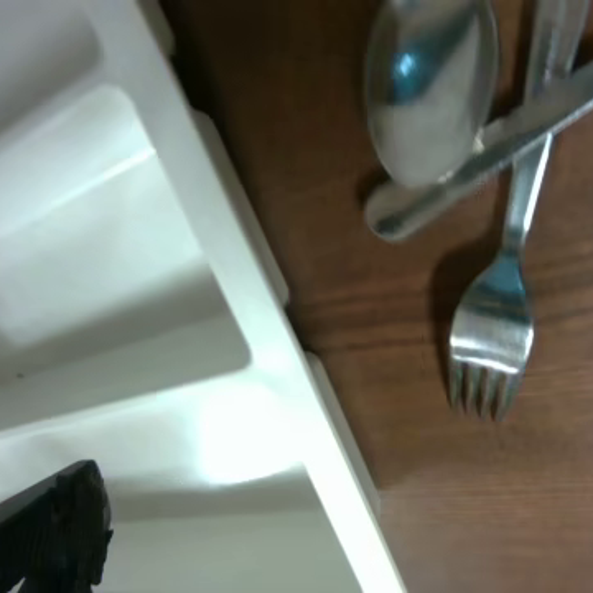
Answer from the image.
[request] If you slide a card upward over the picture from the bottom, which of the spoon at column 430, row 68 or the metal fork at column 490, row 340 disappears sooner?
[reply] the metal fork
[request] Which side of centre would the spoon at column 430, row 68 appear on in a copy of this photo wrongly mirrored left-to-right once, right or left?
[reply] left
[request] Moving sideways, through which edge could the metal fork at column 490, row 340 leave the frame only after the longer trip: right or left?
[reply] left
